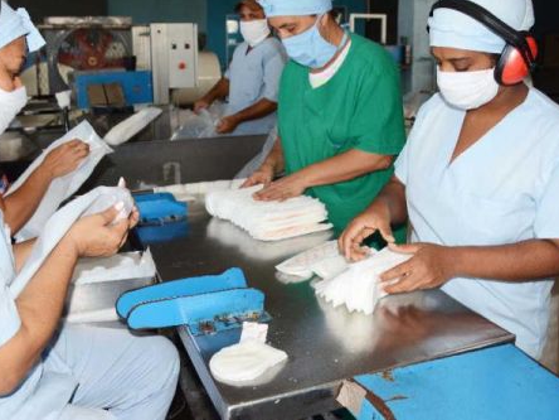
Prompt: depth check: the electrical control box vs the green sleeve @ 379,109, which is farther
Response: The electrical control box

Prompt: Let me know the depth of the point at 302,323.
Response: Approximately 1.73 m

Prompt: Range to the point at 409,348?
Response: Approximately 1.64 m

Prompt: Range to the point at 484,197?
Response: Approximately 1.87 m

Prompt: Find the depth of the point at 500,109.
Response: Approximately 1.92 m

